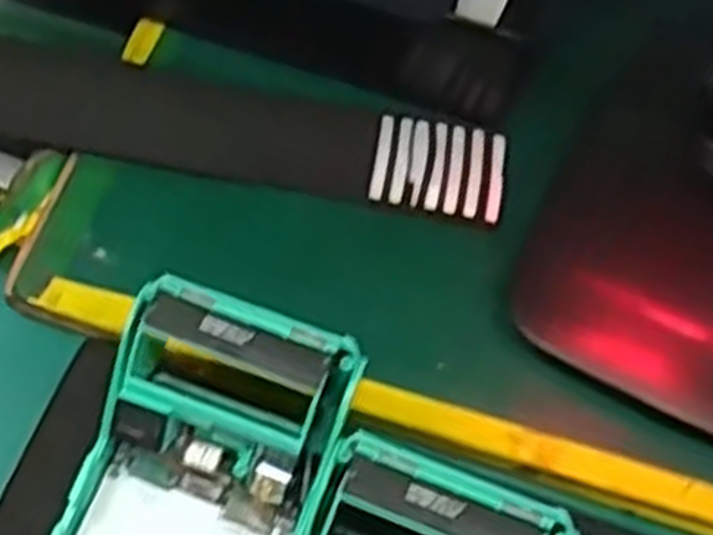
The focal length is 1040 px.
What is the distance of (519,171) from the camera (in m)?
0.43

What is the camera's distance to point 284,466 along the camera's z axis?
338mm

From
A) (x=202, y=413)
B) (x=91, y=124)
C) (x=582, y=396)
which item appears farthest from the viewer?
(x=91, y=124)

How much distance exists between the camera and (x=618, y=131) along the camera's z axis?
419 mm

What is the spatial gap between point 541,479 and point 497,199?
0.369 feet

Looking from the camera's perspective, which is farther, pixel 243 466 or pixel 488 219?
pixel 488 219

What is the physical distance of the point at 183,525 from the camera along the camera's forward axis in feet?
1.14

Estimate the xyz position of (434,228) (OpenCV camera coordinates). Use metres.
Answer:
(0.031, -0.015, 0.419)

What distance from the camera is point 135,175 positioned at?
40.9 cm

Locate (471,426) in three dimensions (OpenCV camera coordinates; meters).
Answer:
(0.041, 0.057, 0.378)

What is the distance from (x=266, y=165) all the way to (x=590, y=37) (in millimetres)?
141

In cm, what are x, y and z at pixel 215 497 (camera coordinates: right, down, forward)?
(-4.8, 7.9, 35.2)

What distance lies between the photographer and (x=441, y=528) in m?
0.30

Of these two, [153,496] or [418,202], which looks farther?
[418,202]

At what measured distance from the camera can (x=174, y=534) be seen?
0.34m

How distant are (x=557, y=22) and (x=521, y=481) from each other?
7.19 inches

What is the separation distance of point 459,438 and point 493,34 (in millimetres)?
175

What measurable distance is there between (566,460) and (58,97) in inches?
9.96

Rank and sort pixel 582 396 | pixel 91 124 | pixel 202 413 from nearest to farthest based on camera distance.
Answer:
pixel 202 413, pixel 582 396, pixel 91 124

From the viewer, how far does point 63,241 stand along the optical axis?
0.40 meters

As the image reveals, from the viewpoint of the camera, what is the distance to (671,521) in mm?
378

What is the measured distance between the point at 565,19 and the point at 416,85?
6.6 cm
